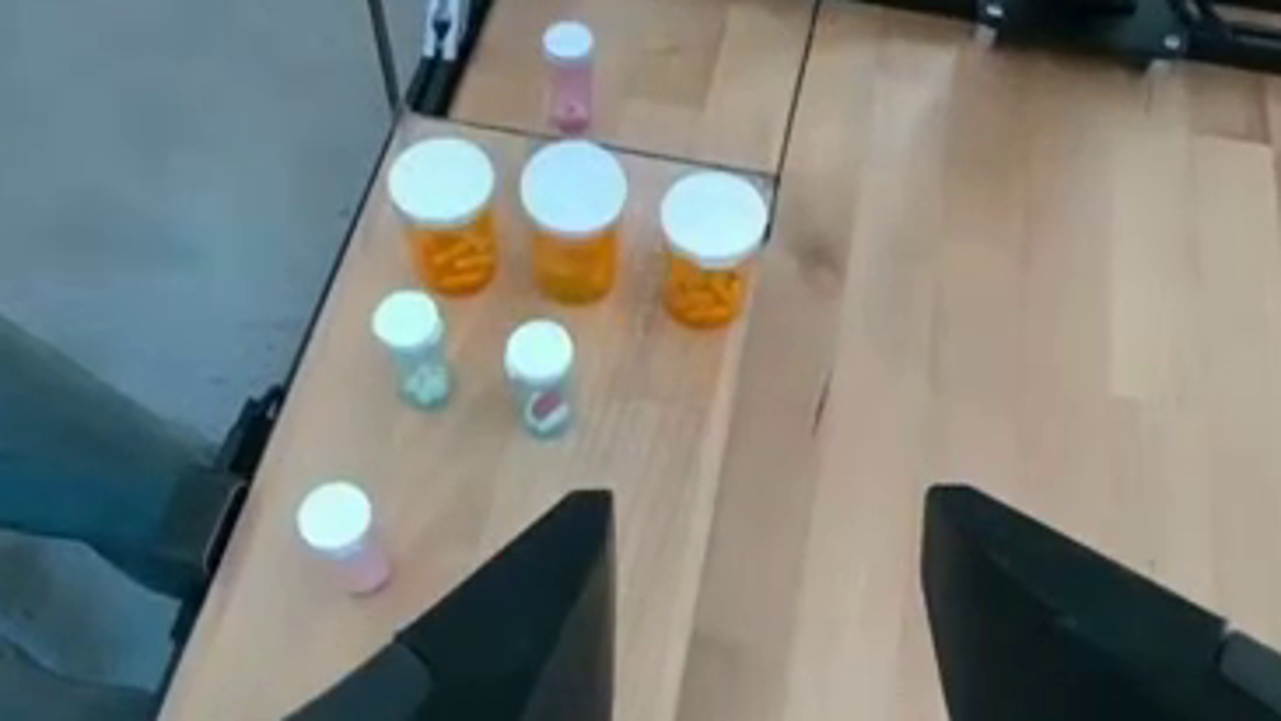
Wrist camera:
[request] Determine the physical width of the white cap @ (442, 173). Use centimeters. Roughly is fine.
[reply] 4
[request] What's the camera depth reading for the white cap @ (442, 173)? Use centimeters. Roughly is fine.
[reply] 49
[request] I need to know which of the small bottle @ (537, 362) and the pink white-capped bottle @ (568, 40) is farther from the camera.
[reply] pink white-capped bottle
